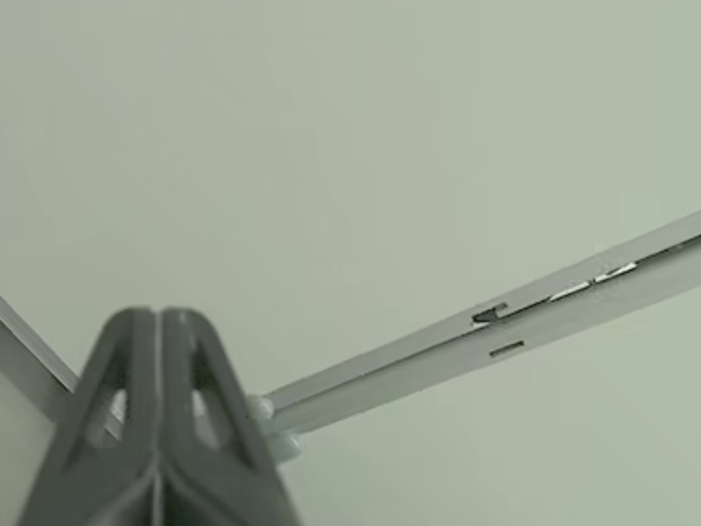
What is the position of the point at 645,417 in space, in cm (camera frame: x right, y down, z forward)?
(30.7, 16.7, 104.5)

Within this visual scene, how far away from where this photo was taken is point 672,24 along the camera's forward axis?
2.535 ft

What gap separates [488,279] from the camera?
0.900 m

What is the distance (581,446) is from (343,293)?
357 millimetres

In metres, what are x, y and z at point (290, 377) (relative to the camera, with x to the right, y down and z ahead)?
(-0.062, 0.120, 0.942)

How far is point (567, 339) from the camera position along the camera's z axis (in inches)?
37.76

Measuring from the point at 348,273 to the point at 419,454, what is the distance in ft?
0.903

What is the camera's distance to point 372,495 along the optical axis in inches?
42.23

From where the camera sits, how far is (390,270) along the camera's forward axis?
876 millimetres

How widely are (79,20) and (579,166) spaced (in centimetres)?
44.6

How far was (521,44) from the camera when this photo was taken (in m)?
0.759

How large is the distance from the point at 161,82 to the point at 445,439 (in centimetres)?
52.7

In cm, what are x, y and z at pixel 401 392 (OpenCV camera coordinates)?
(5.1, 13.7, 97.5)

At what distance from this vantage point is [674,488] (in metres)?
1.130

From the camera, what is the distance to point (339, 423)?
0.993 m

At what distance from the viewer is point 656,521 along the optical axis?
3.809 ft
